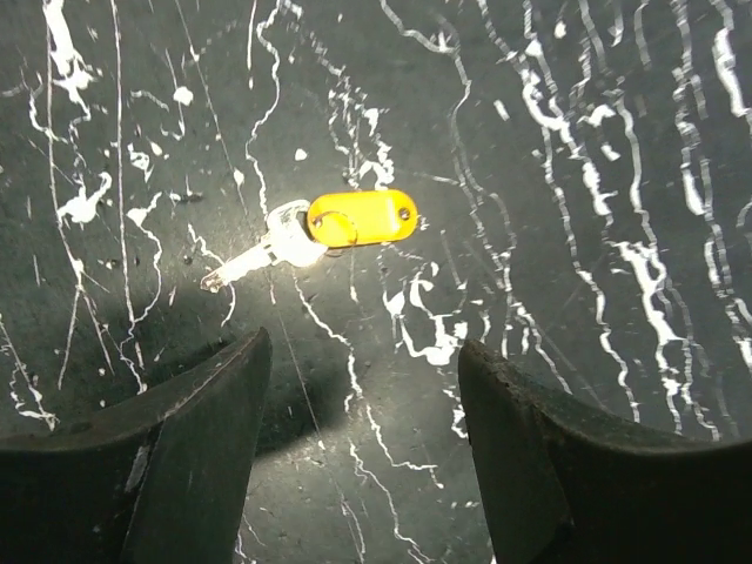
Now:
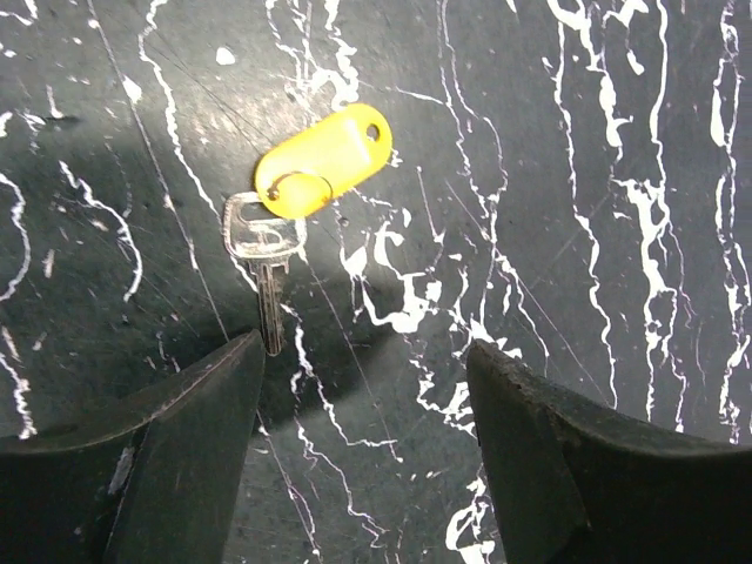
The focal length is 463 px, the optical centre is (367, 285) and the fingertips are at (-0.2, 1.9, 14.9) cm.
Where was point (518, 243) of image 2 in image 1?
[530, 292]
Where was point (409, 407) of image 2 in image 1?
[445, 434]
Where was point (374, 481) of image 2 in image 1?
[417, 505]
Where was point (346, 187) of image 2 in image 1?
[381, 239]
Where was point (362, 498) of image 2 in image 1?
[407, 522]
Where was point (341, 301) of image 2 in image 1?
[384, 335]
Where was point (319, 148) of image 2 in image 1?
[359, 207]
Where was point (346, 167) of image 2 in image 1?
[381, 224]
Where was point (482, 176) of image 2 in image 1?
[494, 238]
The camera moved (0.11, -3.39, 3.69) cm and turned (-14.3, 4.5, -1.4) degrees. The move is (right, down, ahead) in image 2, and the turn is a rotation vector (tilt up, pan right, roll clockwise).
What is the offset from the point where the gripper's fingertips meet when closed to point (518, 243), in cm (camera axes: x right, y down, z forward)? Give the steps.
Match in image 1: (530, 292)
Lens distortion: small
With the camera's turn undone = (530, 292) rotated by (14.3, -4.5, 1.4) degrees = (495, 179)
Parallax in y = 179 − 243 = -64 px
Pixels from centre = 179 − 285 = -106 px
Depth = (focal length × move down − pixels from centre × move ahead) / parallax = (463 × (-3.39) − (-106) × 3.69) / (-64) = (-1569.57 − (-391.14)) / (-64) = -1178.43 / (-64) = 18.4 cm
Right of the camera = (x − centre x) × depth / focal length = (518 − 367) × 18.4 / 463 = 6.0 cm
Down from the camera = (y − centre y) × depth / focal length = (243 − 285) × 18.4 / 463 = -1.7 cm
Offset = (right, down, depth) − fingertips = (6.0, -1.7, 18.4) − (-0.2, 1.9, 14.9) = (6.2, -3.6, 3.5) cm
If I closed now, would that point be between the fingertips? no
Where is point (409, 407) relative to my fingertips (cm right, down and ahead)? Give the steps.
Match in image 1: (445, 434)
Lens distortion: small
With the camera's turn undone = (445, 434) rotated by (14.3, -4.5, 1.4) degrees = (403, 314)
Parallax in y = 314 − 407 = -93 px
Pixels from centre = 314 − 285 = 29 px
Depth = (focal length × move down − pixels from centre × move ahead) / parallax = (463 × (-3.39) − 29 × 3.69) / (-93) = (-1569.57 − 107.01) / (-93) = -1676.58 / (-93) = 18.0 cm
Right of the camera = (x − centre x) × depth / focal length = (409 − 367) × 18.0 / 463 = 1.6 cm
Down from the camera = (y − centre y) × depth / focal length = (407 − 285) × 18.0 / 463 = 4.7 cm
Offset = (right, down, depth) − fingertips = (1.6, 4.7, 18.0) − (-0.2, 1.9, 14.9) = (1.8, 2.8, 3.1) cm
If I closed now, would that point be between the fingertips? no
